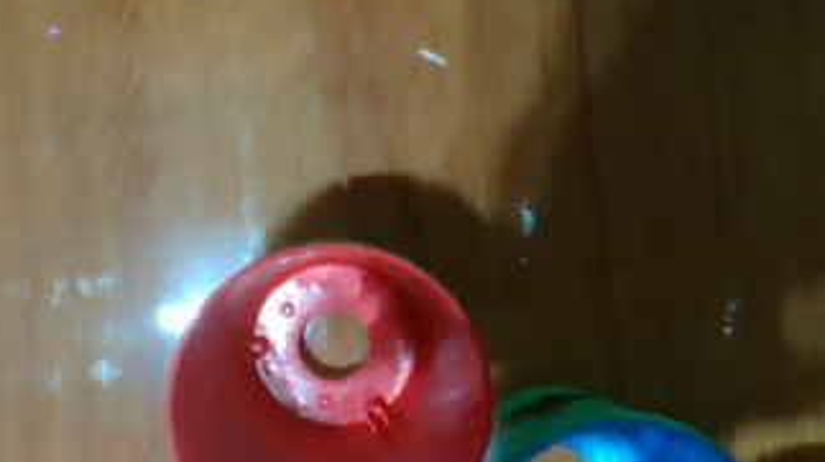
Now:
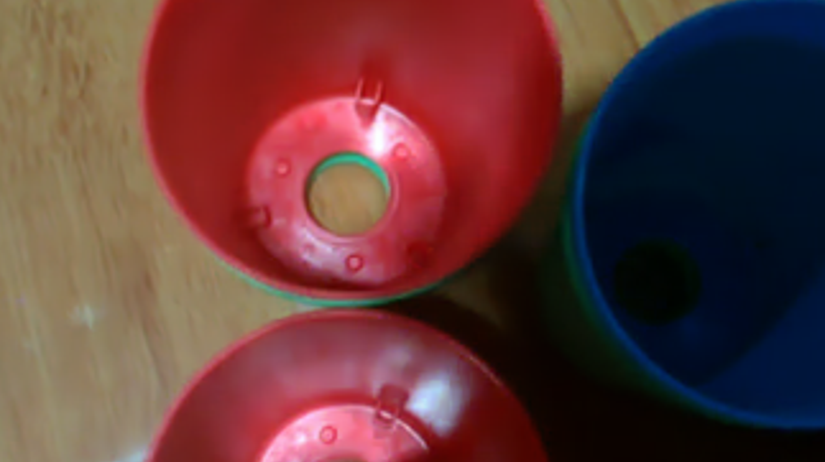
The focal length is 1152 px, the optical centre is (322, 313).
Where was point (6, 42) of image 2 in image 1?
[82, 106]
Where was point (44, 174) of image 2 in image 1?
[93, 226]
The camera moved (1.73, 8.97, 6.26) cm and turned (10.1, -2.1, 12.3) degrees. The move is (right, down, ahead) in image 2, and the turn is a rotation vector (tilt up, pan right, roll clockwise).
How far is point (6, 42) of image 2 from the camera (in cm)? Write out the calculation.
Match in image 1: (82, 106)
Lens distortion: small
Corrected for the turn = (82, 106) rotated by (-10.1, 2.1, -12.3) degrees = (112, 361)
Parallax in y = 361 - 42 = 319 px
Pixels from centre = 361 - 313 = 48 px
Depth = (focal length * move down - pixels from centre * move ahead) / parallax = (1152 * 8.97 - 48 * 6.26) / 319 = (10333.44 - 300.48) / 319 = 10032.96 / 319 = 31.5 cm
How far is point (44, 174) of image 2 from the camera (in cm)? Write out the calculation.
Match in image 1: (93, 226)
Lens distortion: small
Corrected for the turn = (93, 226) rotated by (-10.1, 2.1, -12.3) degrees = (144, 474)
Parallax in y = 474 - 174 = 300 px
Pixels from centre = 474 - 313 = 161 px
Depth = (focal length * move down - pixels from centre * move ahead) / parallax = (1152 * 8.97 - 161 * 6.26) / 300 = (10333.44 - 1007.86) / 300 = 9325.58 / 300 = 31.1 cm
